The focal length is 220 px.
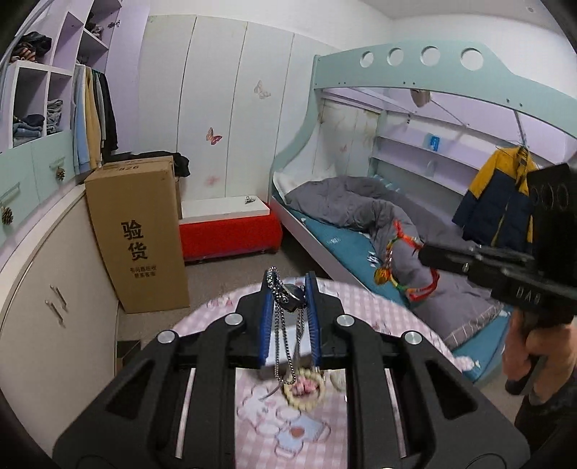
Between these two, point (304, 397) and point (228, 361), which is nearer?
point (228, 361)

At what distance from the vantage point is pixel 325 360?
66 millimetres

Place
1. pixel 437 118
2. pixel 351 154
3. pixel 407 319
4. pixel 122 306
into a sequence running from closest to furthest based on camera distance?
pixel 407 319 → pixel 122 306 → pixel 437 118 → pixel 351 154

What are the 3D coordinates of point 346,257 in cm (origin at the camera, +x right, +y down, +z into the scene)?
(29.4, 18.3, 113.0)

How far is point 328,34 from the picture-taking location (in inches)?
56.61

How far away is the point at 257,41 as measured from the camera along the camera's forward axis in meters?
1.264

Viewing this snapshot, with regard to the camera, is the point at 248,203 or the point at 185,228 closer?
the point at 185,228

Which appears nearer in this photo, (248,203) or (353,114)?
(248,203)

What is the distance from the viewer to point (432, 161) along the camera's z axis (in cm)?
162.4

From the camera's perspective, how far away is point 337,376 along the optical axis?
0.970 ft

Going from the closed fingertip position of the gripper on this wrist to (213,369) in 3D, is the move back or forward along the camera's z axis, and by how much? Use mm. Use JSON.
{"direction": "back", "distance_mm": 75}

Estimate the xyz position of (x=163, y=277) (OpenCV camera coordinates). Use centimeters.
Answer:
(-68.6, 29.5, 104.0)

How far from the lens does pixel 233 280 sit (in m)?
1.465

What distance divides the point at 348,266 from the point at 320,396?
33.70 inches

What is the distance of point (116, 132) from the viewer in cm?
103.8

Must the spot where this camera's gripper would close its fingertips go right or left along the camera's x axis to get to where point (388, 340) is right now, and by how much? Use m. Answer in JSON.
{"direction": "right", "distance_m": 0.037}

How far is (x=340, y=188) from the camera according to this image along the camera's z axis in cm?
170.7

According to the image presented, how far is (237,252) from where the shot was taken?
5.314 feet

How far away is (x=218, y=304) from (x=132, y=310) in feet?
3.486

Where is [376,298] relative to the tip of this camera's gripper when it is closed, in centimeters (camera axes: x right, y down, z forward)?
(20.5, 14.4, 34.7)

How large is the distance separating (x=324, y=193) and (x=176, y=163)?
42.10 inches

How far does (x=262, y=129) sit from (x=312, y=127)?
1.476 feet

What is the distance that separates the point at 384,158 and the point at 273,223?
1.357 metres

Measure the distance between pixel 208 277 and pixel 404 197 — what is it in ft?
5.165

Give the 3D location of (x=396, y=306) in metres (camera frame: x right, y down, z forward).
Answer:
(0.252, 0.198, 0.457)

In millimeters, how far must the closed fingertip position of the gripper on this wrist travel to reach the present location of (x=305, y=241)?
1315

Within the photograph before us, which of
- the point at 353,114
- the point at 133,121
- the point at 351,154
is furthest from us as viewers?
the point at 351,154
